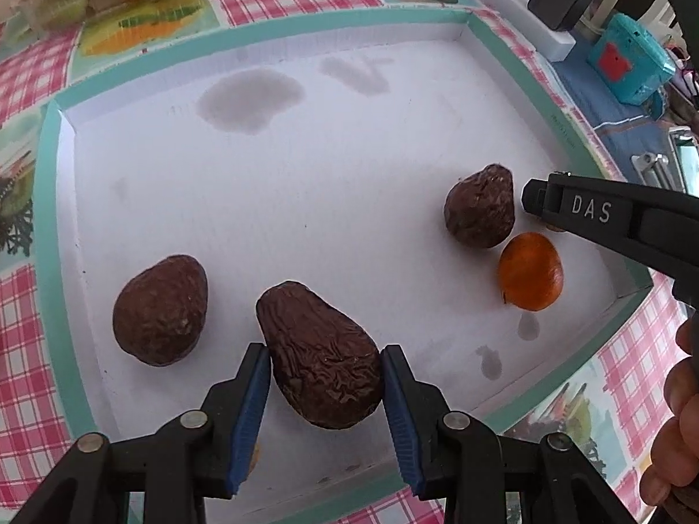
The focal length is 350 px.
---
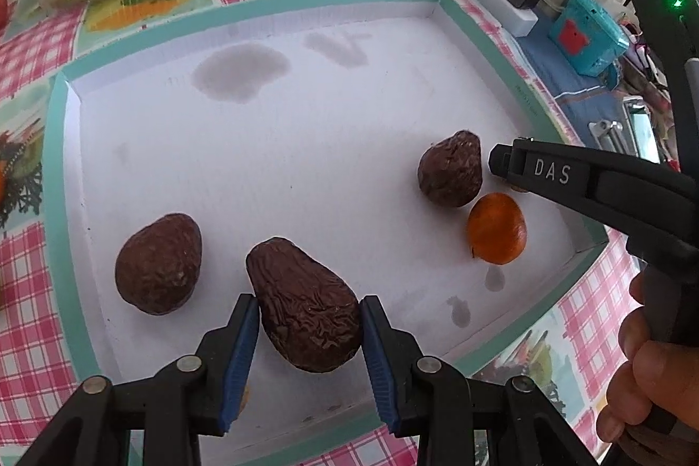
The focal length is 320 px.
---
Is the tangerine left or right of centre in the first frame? Right
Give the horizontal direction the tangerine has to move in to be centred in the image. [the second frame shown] Left
